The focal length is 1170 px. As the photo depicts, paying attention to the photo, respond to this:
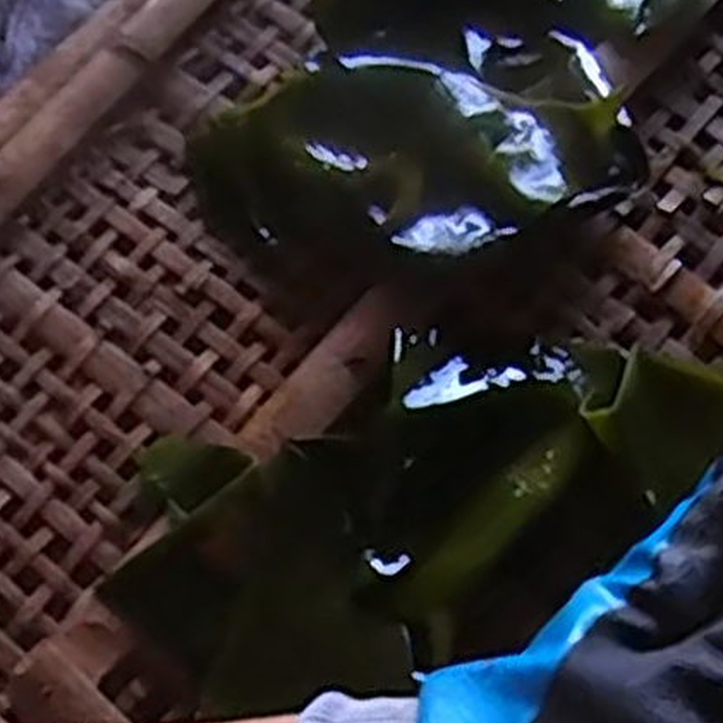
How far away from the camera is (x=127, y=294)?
2.097ft

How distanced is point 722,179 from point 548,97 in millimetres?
102

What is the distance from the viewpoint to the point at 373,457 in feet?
1.86

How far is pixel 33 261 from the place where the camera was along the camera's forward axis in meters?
0.66

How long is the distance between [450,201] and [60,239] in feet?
0.73

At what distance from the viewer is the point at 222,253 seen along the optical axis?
0.65 m

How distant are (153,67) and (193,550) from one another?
29.1 centimetres

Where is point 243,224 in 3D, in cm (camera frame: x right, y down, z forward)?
(-6.3, -7.4, 63.5)

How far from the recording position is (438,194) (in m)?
0.59

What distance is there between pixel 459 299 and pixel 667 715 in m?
0.30

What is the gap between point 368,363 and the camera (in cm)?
58.2

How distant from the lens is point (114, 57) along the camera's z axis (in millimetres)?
689

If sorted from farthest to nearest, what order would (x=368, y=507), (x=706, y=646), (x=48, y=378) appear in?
1. (x=48, y=378)
2. (x=368, y=507)
3. (x=706, y=646)

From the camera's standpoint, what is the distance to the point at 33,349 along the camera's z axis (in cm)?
63.6

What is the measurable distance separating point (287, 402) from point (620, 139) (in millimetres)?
213

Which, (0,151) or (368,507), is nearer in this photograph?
(368,507)

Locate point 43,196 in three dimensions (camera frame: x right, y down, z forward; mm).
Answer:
(-178, -93, 672)

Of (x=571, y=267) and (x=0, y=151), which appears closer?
(x=571, y=267)

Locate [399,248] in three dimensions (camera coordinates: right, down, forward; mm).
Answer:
(19, -57, 587)

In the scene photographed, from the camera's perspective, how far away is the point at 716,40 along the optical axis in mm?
636

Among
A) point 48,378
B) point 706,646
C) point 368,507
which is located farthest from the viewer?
point 48,378

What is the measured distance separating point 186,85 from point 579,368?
0.953ft

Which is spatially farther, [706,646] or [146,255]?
[146,255]
